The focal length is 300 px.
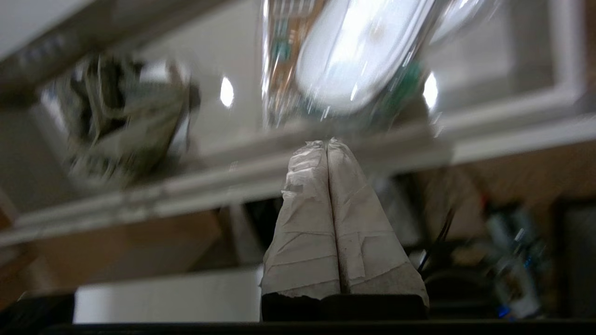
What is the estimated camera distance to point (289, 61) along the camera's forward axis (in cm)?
44.4

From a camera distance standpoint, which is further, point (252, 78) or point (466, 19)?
point (252, 78)

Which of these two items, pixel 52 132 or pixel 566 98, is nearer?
pixel 566 98

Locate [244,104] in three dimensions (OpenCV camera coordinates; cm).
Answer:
(-10.2, -12.0, 56.2)

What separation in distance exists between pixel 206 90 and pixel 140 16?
0.539ft

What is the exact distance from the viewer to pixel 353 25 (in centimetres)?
34.1

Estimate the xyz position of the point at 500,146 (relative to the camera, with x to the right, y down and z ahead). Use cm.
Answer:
(18.9, -2.1, 28.0)

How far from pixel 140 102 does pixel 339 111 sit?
0.377 metres

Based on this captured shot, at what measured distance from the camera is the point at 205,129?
24.06 inches

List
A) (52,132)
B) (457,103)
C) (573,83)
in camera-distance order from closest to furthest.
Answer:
(573,83), (457,103), (52,132)

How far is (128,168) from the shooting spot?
58.2cm

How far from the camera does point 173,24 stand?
0.536 metres

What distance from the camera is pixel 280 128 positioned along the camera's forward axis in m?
0.552

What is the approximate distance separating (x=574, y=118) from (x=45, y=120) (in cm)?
97.5

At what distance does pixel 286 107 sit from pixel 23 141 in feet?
2.352

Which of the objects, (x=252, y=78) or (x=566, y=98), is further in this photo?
(x=252, y=78)

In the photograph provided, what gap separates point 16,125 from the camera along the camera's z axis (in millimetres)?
732

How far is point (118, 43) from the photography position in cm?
58.6

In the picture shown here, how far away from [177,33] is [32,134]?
0.519 m

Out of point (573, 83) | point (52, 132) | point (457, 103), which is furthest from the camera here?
point (52, 132)

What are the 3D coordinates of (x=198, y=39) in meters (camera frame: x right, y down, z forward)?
(-0.182, -0.234, 0.538)

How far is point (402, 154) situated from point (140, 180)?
532mm

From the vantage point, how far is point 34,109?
719 millimetres
